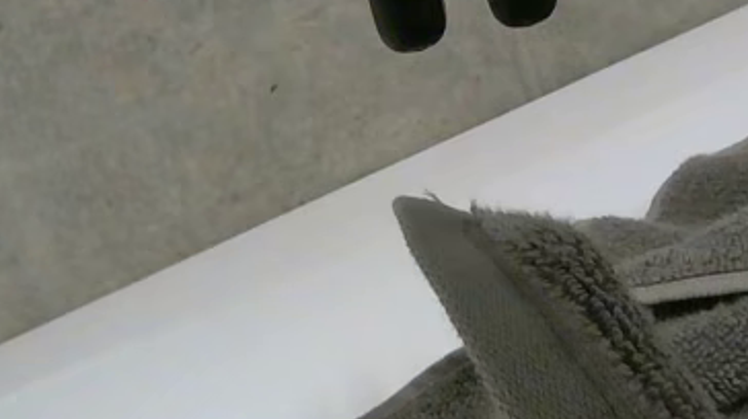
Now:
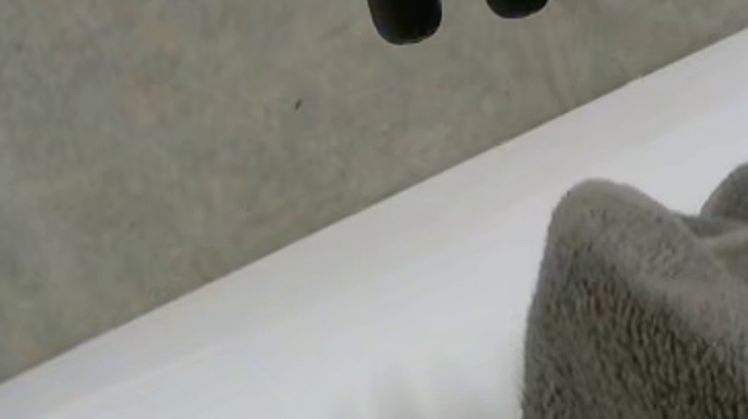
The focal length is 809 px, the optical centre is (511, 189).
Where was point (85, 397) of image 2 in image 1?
[68, 366]
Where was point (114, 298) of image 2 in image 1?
[90, 273]
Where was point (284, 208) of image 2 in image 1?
[259, 187]
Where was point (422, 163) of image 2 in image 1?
[393, 146]
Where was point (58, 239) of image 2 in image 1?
[36, 214]
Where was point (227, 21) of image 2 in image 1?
[205, 5]
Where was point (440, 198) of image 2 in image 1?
[411, 180]
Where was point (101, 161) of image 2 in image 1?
[80, 139]
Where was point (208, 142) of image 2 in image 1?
[185, 123]
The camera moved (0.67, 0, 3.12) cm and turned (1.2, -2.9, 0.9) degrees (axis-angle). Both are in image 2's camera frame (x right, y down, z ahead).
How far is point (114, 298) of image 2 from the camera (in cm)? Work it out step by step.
Same point in image 1: (90, 273)
Lens distortion: small
With the camera's turn undone = (90, 273) rotated by (-1.2, 2.9, -0.9) degrees = (141, 294)
Shift in x = 141 - 114 = 27 px
Pixels from centre = 141 - 511 = -370 px
Depth = (focal length · move right - pixels from centre · move ahead) / shift = (809 · 0.67 - (-370) · 3.12) / 27 = (542.03 - (-1154.4)) / 27 = 1696.43 / 27 = 62.8 cm
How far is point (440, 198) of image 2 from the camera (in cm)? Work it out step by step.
Same point in image 1: (411, 180)
Lens distortion: small
With the camera's turn undone = (411, 180) rotated by (-1.2, 2.9, -0.9) degrees = (452, 198)
Shift in x = 452 - 440 = 12 px
Pixels from centre = 452 - 511 = -59 px
Depth = (focal length · move right - pixels from centre · move ahead) / shift = (809 · 0.67 - (-59) · 3.12) / 12 = (542.03 - (-184.08)) / 12 = 726.11 / 12 = 60.5 cm
